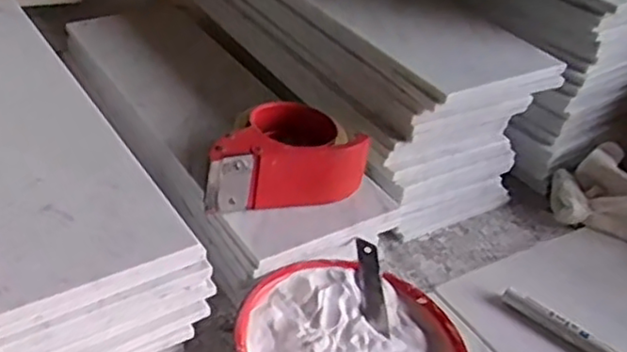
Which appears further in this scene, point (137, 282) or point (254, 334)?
point (254, 334)

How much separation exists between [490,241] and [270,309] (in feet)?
0.913

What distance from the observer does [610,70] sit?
734mm

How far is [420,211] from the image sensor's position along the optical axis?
697 millimetres

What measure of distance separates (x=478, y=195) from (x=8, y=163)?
0.469 metres

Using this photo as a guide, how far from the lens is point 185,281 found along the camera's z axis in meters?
0.477

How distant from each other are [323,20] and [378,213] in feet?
0.706

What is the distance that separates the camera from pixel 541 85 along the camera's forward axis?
670mm

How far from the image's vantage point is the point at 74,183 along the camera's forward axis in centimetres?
49.6

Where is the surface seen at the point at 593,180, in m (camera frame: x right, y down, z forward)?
(0.281, 0.003, 0.746)

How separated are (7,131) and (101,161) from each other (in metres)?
0.095

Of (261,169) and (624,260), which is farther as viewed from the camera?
(624,260)

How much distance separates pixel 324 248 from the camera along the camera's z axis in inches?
22.74

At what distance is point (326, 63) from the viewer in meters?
0.703

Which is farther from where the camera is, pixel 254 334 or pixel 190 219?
pixel 190 219

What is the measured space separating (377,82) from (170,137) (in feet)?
0.673

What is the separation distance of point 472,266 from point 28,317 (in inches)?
16.88

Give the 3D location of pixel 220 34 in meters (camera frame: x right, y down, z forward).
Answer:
(-0.119, -0.182, 0.851)

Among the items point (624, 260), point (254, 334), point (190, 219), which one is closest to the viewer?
point (254, 334)

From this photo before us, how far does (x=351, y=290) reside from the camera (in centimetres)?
56.0

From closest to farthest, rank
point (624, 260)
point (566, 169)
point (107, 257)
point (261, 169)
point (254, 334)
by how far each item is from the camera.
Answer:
point (107, 257)
point (254, 334)
point (261, 169)
point (624, 260)
point (566, 169)

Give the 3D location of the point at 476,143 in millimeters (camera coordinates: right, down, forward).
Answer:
(156, -33, 691)

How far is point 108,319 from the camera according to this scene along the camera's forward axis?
439 millimetres
